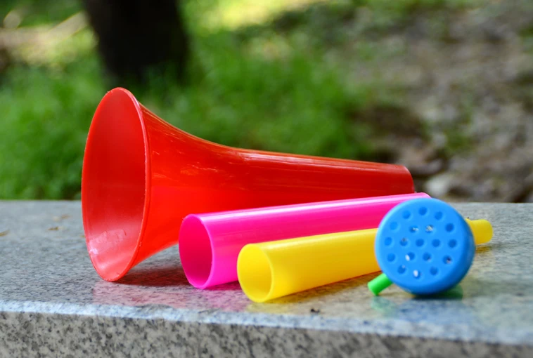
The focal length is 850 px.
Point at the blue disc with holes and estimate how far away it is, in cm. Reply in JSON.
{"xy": [425, 246], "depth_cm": 38.6}
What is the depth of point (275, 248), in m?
0.422
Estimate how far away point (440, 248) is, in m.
0.385
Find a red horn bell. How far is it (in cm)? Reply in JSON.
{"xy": [194, 181], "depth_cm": 50.1}
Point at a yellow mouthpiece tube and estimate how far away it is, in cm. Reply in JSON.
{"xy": [315, 261], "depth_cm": 43.1}
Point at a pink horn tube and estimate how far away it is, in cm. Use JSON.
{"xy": [269, 224], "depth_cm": 46.6}
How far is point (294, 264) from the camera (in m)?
0.421
